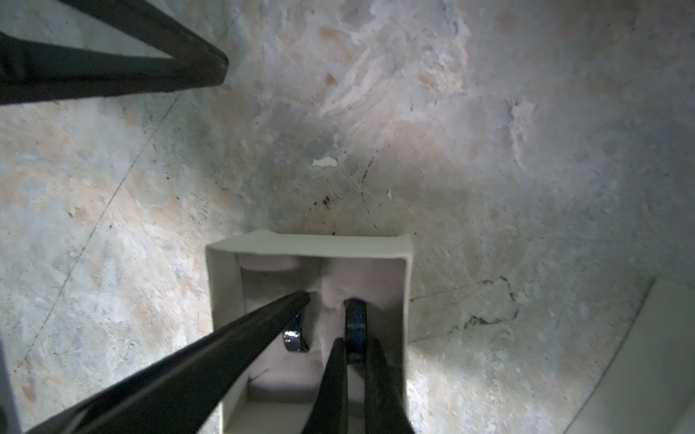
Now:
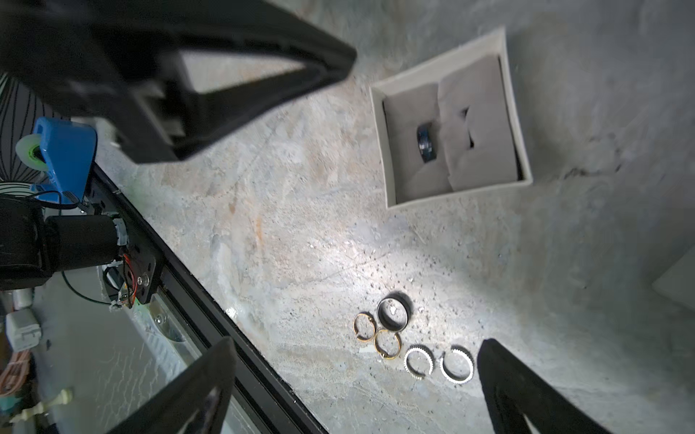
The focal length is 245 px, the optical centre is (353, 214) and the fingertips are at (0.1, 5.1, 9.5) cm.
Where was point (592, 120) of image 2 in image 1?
[482, 261]
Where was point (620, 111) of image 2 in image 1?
[508, 250]
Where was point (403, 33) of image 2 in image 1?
[234, 139]
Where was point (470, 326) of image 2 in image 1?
out of view
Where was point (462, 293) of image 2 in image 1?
out of view
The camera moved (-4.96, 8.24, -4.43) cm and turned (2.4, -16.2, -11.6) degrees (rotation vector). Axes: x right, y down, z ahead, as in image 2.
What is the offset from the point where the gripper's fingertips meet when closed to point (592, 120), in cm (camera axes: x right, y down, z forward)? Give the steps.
In image 1: (482, 261)
Lens distortion: small
With the camera's turn undone = (482, 261) rotated by (-2.4, 16.2, 11.6) degrees = (574, 323)
Disparity in y = 323 - 120 = 203 px
Pixels from centre = 323 - 214 = 109 px
Depth = (focal length × move down - pixels from centre × move ahead) / disparity = (245 × 8.24 - 109 × (-4.43)) / 203 = (2018.8 - (-482.87)) / 203 = 2501.67 / 203 = 12.3 cm
Right of the camera ≈ 12.1 cm
Down from the camera ≈ -4.4 cm
From the fingertips = (right, down, depth) - fingertips = (12.1, -4.4, 12.3) - (0.1, 5.1, 9.5) = (12.0, -9.5, 2.8) cm
Would closing now pinch that exact spot? no
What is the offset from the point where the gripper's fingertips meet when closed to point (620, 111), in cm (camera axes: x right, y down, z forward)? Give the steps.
In image 1: (508, 250)
Lens distortion: small
With the camera's turn undone = (508, 250) rotated by (-2.4, 16.2, 11.6) degrees = (616, 319)
Disparity in y = 319 - 111 = 208 px
Pixels from centre = 319 - 214 = 105 px
Depth = (focal length × move down - pixels from centre × move ahead) / disparity = (245 × 8.24 - 105 × (-4.43)) / 208 = (2018.8 - (-465.15)) / 208 = 2483.95 / 208 = 11.9 cm
Right of the camera ≈ 13.0 cm
Down from the camera ≈ -4.7 cm
From the fingertips = (right, down, depth) - fingertips = (13.0, -4.7, 11.9) - (0.1, 5.1, 9.5) = (12.9, -9.8, 2.4) cm
Would closing now pinch that exact spot? no
